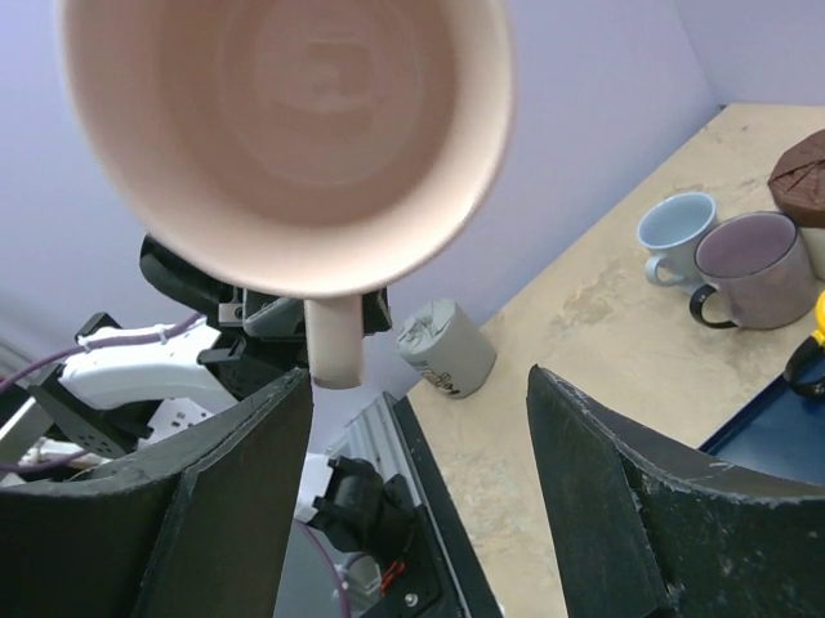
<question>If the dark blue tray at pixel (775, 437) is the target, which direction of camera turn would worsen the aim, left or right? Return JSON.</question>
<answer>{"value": "left"}</answer>
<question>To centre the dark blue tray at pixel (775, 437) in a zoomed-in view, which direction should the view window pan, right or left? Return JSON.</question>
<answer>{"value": "right"}</answer>
